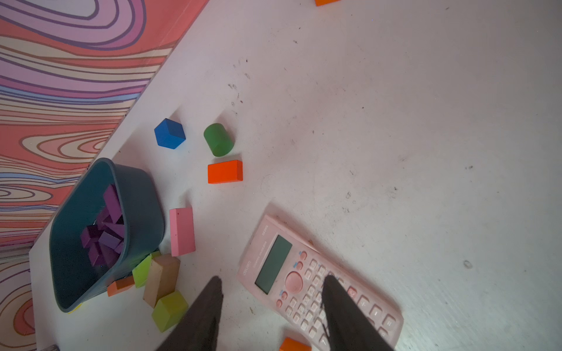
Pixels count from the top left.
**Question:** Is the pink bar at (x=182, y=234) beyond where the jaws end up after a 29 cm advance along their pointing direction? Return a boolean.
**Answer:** false

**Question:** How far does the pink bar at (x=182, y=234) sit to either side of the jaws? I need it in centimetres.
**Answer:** Just about 13 cm to the left.

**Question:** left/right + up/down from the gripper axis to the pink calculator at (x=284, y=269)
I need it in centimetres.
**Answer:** Go 1 cm to the right and 9 cm down.

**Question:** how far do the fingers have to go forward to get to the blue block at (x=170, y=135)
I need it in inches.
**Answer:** That'd be 9 in.

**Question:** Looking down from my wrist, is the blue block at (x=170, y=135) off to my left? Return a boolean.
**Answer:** true

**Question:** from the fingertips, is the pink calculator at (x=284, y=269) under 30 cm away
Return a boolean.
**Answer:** true

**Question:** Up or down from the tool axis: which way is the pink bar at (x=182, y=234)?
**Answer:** To aim directly at the pink bar at (x=182, y=234), the end effector must shift, in its own frame, down.

